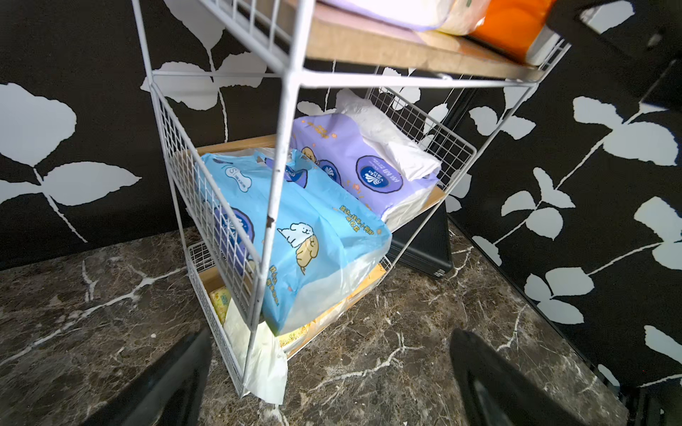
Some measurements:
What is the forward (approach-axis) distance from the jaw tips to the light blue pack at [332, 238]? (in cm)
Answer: Along the gripper's pointing direction, the light blue pack at [332, 238] lies ahead of the fingertips by 7.2 centimetres.
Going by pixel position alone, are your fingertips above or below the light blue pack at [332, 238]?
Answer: The fingertips appear below the light blue pack at [332, 238] in the picture.
